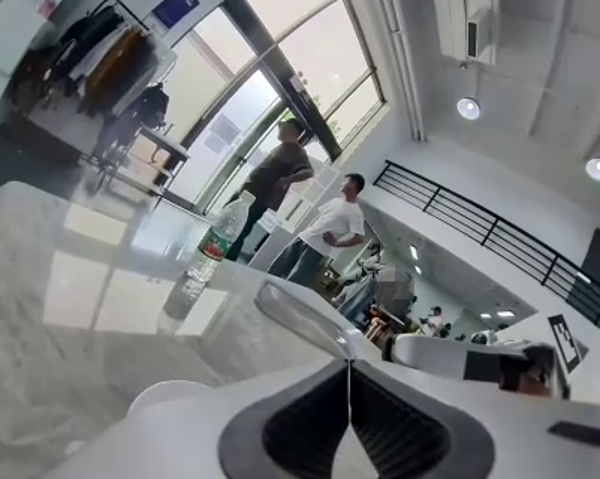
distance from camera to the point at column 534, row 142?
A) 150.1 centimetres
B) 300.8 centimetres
B
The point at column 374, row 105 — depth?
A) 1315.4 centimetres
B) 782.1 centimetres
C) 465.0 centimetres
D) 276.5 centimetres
C
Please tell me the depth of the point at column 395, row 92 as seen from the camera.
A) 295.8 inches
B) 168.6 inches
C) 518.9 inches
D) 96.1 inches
B
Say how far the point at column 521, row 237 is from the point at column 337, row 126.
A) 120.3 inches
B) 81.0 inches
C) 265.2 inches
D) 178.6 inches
D
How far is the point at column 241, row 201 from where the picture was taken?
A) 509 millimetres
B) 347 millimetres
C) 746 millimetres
A
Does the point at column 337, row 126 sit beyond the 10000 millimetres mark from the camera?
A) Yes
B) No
B
